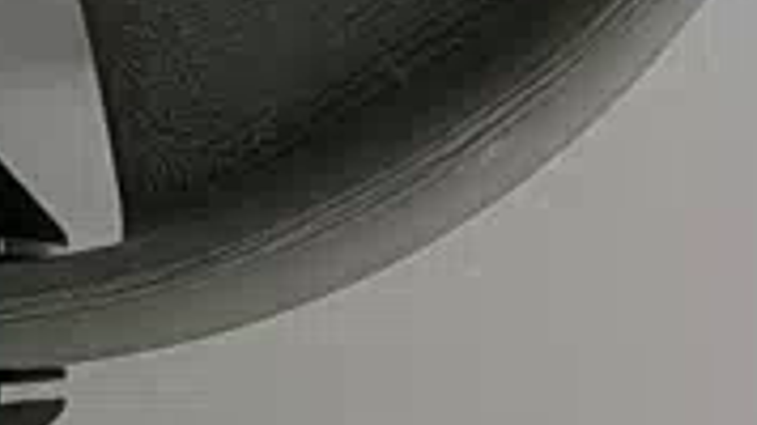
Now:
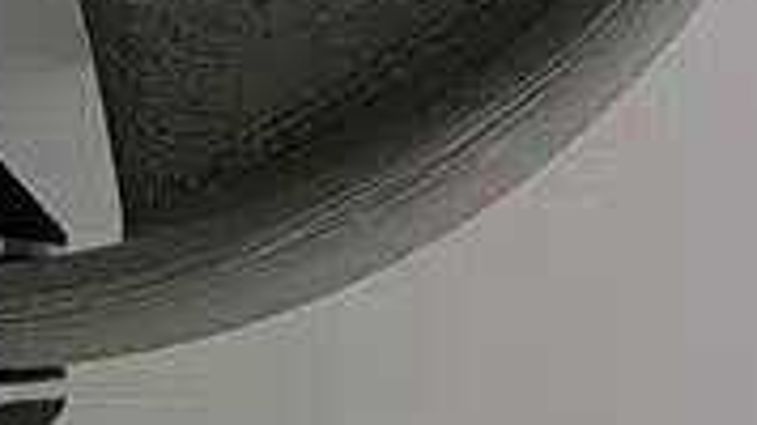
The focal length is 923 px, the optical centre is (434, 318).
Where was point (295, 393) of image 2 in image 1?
[285, 365]
